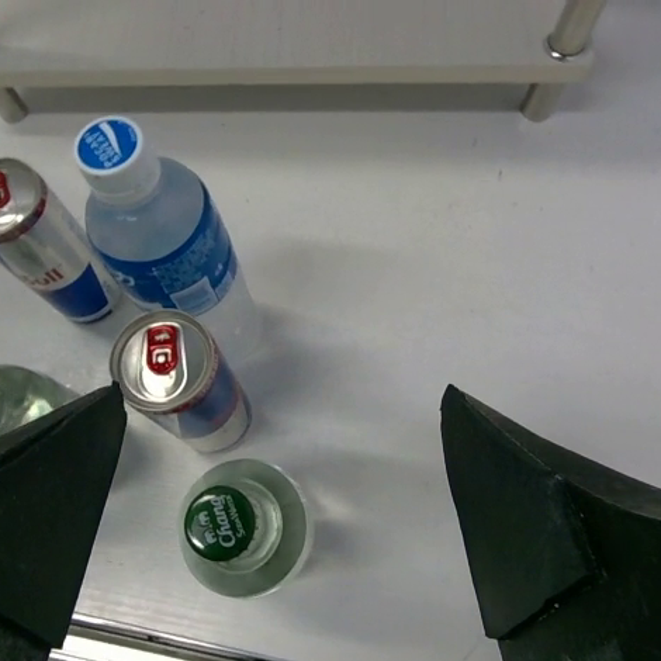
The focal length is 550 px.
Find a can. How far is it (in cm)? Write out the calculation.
Position in the image: (4, 207)
Endpoints: (13, 272), (65, 209)
Span in pixels = √((65 − 13)² + (272 − 209)²) = 82 px
Actual span ≈ 4.9 cm
Distance from the camera = focal length × actual span / span in pixels = 550 × 4.9 / 82 = 32.9 cm
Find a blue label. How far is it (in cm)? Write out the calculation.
Position in the image: (190, 280)
Endpoints: (132, 294), (227, 235)
Span in pixels = √((227 − 132)² + (294 − 235)²) = 112 px
Actual span ≈ 5.6 cm
Distance from the camera = focal length × actual span / span in pixels = 550 × 5.6 / 112 = 27.5 cm
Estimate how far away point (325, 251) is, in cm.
43.0
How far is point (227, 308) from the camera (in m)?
0.326
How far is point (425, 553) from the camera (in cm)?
35.1
